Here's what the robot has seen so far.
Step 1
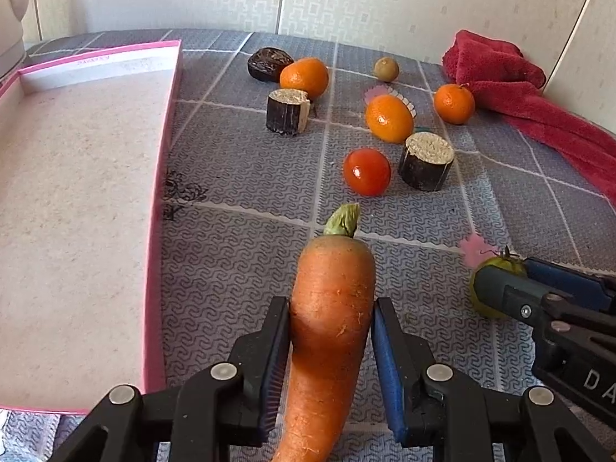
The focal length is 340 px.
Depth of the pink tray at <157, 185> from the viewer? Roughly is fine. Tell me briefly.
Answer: Close to 16 centimeters.
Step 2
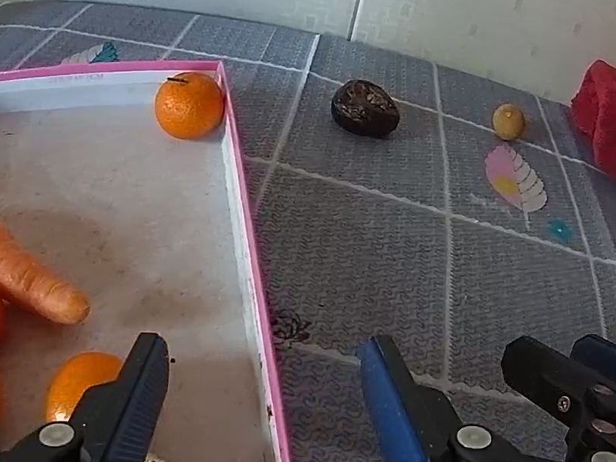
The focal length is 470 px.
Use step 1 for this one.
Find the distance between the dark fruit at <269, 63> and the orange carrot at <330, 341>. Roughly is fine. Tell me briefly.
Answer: About 25 centimeters, straight-line.
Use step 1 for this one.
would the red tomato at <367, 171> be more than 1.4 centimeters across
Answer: yep
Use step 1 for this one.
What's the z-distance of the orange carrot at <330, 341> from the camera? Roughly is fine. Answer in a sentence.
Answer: The depth is 10 centimeters.
